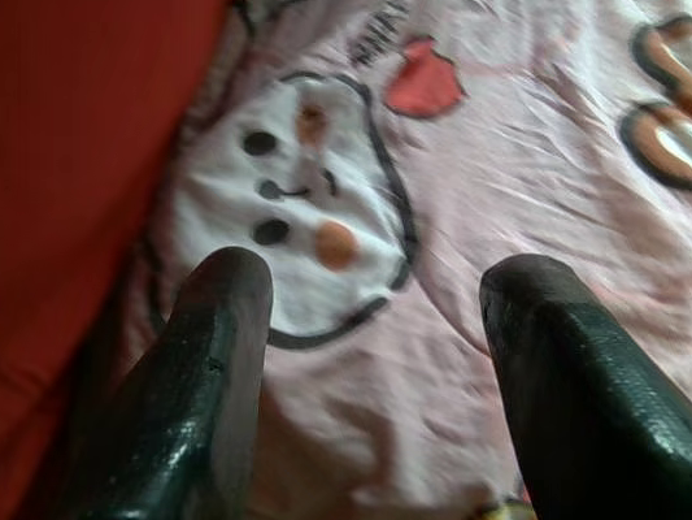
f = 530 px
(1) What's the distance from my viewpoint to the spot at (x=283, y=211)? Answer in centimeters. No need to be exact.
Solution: Along the camera's viewing axis, the spot at (x=283, y=211) is 31 cm out.
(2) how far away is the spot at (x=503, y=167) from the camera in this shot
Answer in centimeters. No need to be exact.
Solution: From the lens, the spot at (x=503, y=167) is about 33 cm away.
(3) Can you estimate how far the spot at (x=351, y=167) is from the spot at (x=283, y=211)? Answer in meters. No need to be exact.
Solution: The estimated distance from the spot at (x=351, y=167) to the spot at (x=283, y=211) is 0.05 m.
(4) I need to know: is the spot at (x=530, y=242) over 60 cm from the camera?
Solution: nope
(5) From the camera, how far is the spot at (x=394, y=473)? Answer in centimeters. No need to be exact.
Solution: The distance between the lens and the spot at (x=394, y=473) is 25 cm.
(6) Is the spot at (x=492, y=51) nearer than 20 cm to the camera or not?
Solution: nope
